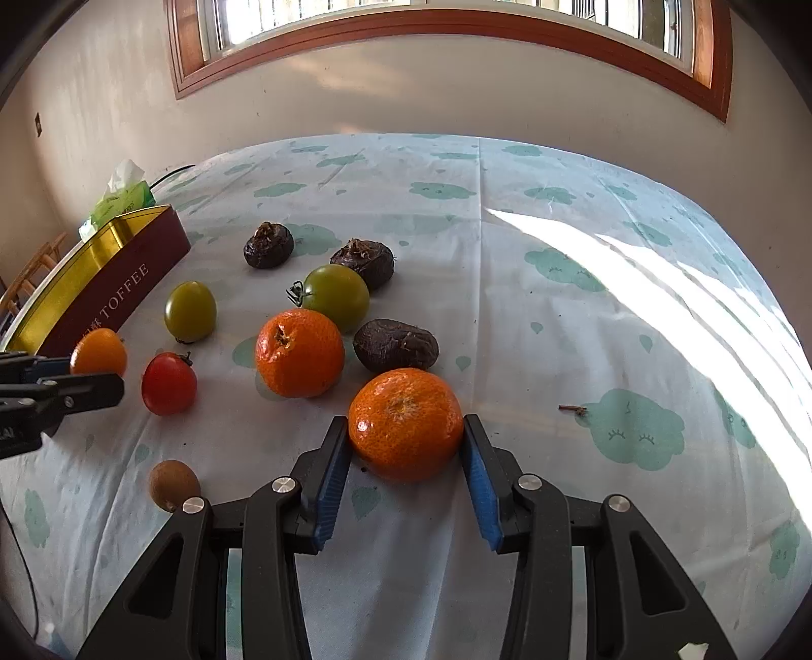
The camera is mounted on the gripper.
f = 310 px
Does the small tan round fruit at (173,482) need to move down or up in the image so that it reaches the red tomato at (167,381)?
up

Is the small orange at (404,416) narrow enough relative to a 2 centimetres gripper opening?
Nope.

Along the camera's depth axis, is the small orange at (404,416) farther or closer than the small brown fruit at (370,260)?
closer

